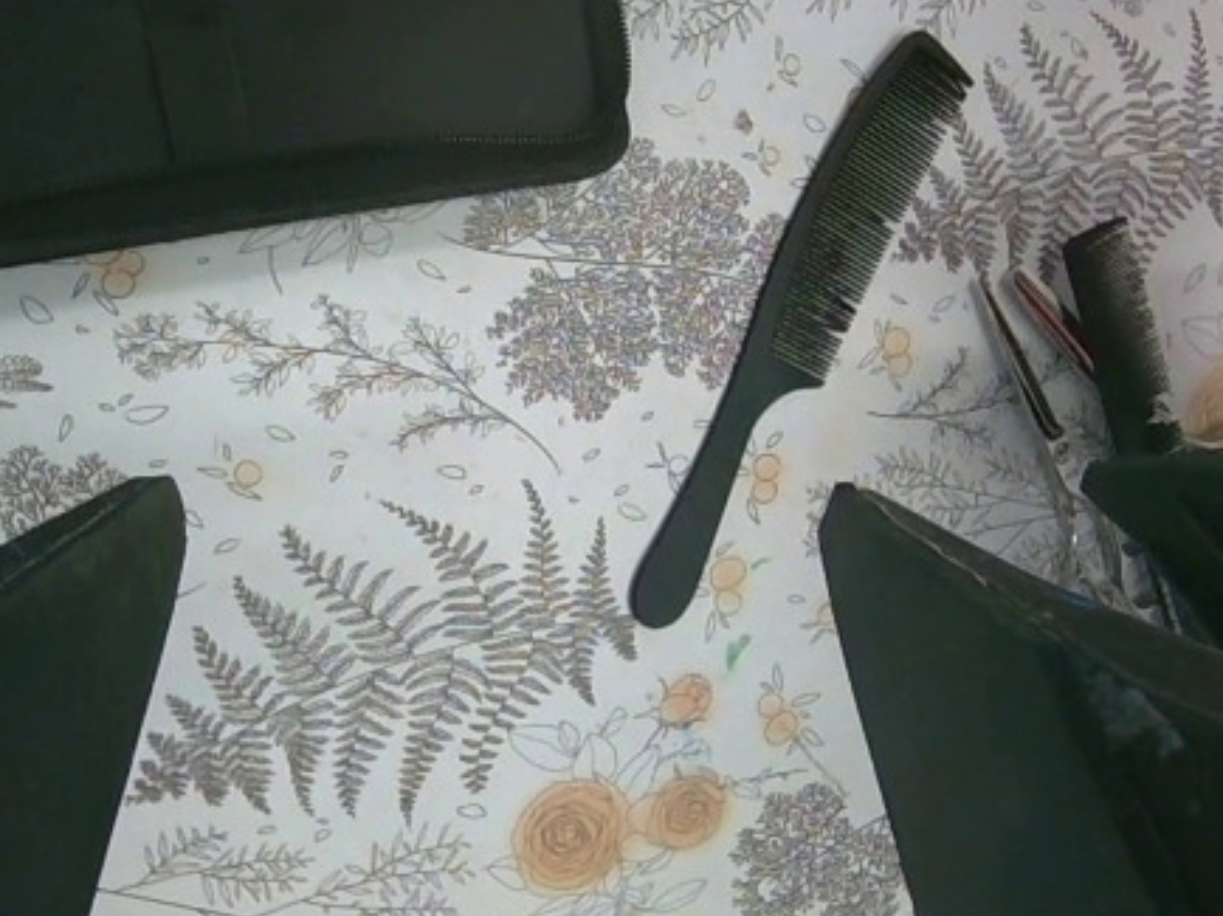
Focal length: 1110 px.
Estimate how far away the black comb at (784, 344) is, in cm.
35.1
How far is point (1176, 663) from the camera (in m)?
0.09
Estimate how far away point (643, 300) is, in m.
0.34
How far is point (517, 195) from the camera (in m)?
0.32
